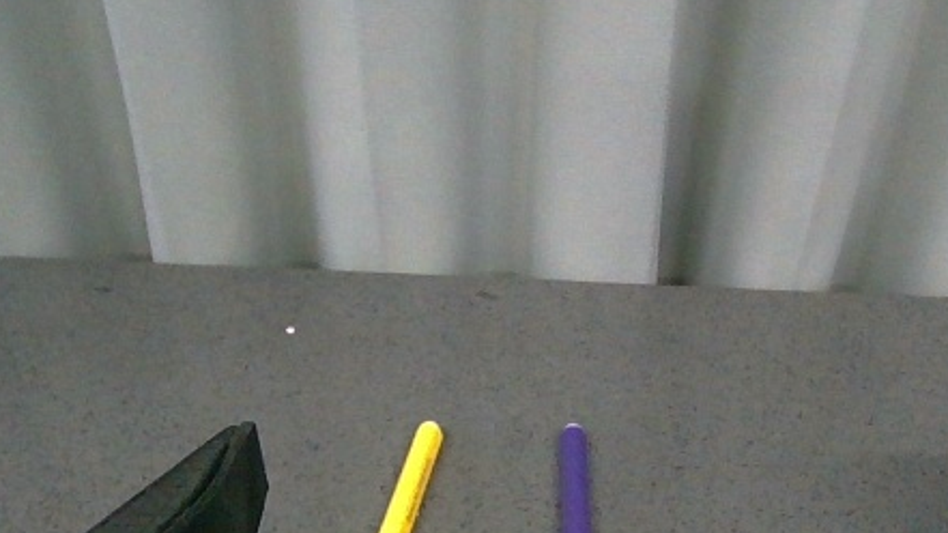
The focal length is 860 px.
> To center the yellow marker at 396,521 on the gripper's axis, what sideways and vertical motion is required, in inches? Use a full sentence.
The alignment correction needed for the yellow marker at 396,521 in gripper coordinates is 2.9 inches to the left and 10.0 inches down.
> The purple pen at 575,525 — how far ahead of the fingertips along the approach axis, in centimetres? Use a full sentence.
In the gripper's forward direction, the gap from the tips to the purple pen at 575,525 measures 24.0 centimetres.
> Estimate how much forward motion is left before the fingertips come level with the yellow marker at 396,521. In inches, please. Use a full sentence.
The yellow marker at 396,521 lies ahead of the gripper tips, along the gripper axis, by 9.4 inches.
